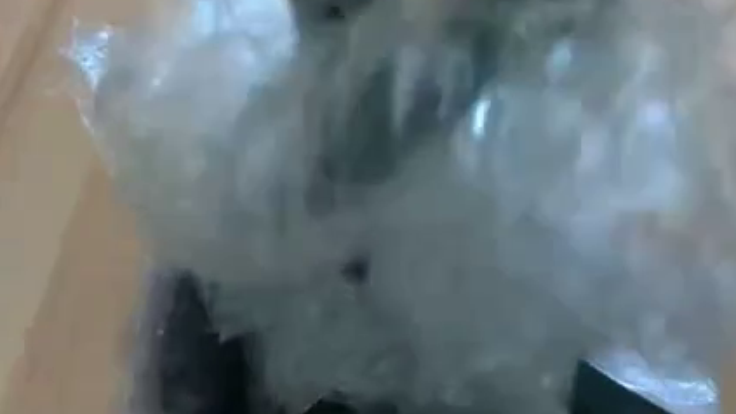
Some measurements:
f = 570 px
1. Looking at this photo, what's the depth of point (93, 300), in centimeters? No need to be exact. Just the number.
17
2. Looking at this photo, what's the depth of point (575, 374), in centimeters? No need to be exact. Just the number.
7
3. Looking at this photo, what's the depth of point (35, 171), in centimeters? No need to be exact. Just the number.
18
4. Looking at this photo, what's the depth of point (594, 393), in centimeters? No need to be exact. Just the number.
6
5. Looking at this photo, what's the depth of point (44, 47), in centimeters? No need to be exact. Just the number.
19
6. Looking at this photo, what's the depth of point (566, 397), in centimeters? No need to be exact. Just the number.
6
